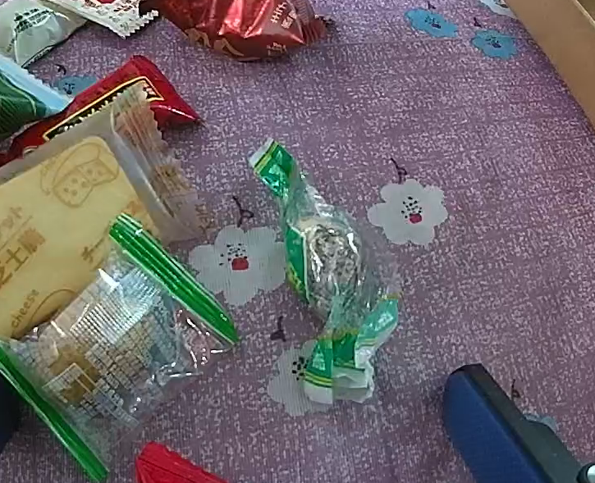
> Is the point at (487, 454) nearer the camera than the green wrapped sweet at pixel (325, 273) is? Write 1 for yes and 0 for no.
1
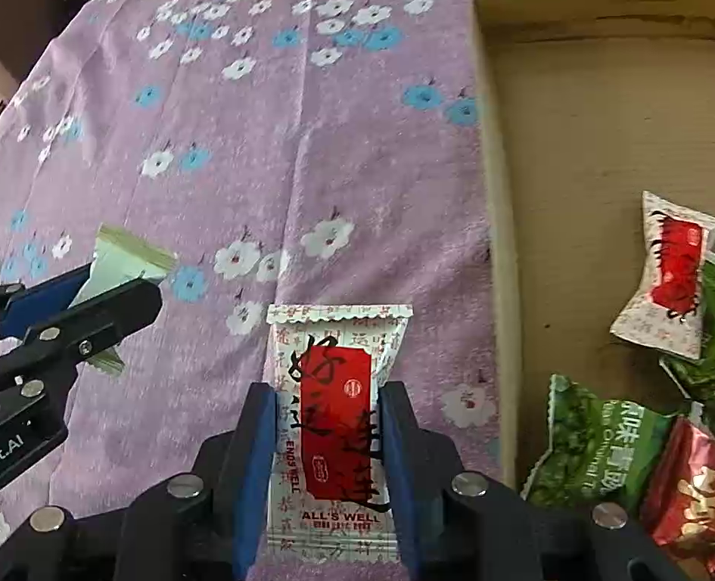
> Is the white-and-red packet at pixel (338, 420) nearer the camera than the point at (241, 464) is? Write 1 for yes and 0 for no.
0
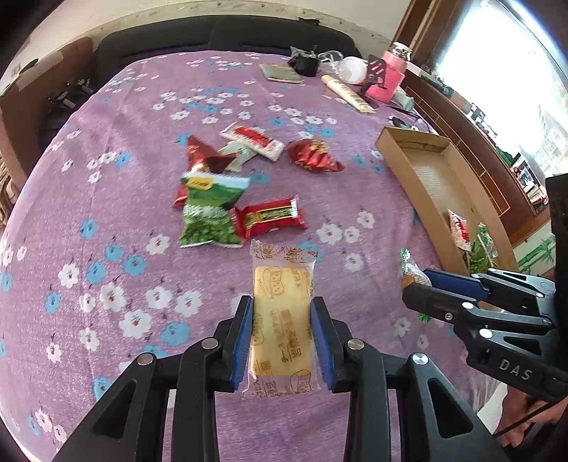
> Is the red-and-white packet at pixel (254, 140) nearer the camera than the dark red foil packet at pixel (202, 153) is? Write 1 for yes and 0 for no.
0
